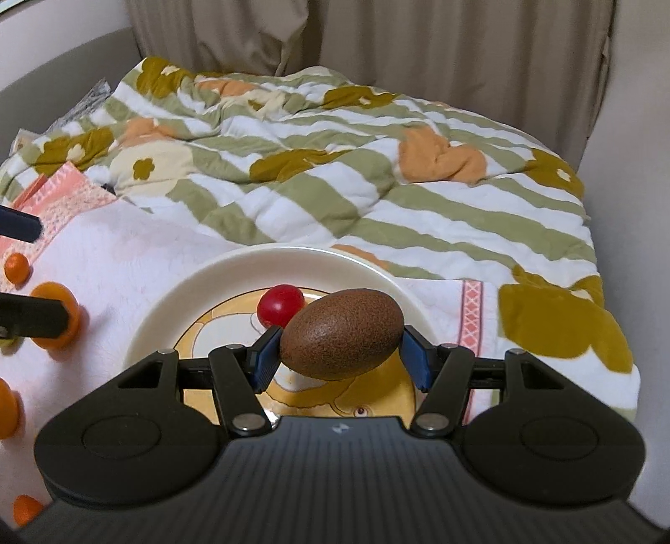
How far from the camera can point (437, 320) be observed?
0.218 metres

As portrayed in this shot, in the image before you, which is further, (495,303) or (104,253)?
(104,253)

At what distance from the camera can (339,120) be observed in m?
0.815

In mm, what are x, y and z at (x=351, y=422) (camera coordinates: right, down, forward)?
(2, 34, 58)

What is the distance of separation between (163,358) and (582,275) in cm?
59.4

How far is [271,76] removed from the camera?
1165mm

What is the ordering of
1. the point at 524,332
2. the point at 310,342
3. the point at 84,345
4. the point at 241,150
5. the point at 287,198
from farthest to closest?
the point at 241,150 > the point at 287,198 > the point at 524,332 > the point at 84,345 > the point at 310,342

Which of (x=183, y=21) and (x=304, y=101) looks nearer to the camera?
(x=304, y=101)

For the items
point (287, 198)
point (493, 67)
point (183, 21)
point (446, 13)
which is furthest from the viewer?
point (183, 21)

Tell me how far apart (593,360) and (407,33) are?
1.163 metres

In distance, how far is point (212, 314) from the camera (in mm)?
206

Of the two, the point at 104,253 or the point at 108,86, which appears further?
the point at 108,86

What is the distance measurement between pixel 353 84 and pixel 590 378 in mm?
1152

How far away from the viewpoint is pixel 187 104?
82.8 cm

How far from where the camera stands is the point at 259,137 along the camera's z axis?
28.51 inches

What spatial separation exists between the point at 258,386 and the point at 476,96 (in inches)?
49.47

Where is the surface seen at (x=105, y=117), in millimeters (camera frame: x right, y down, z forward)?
(-855, -512, 819)

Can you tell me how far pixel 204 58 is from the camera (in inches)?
44.22

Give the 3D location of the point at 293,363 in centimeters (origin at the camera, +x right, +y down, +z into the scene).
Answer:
(-1.9, 4.3, 12.1)

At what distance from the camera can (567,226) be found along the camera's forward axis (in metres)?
0.527

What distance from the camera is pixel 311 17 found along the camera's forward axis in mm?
943

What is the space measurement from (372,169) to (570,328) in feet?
1.493

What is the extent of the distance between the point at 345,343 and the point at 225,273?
122 mm
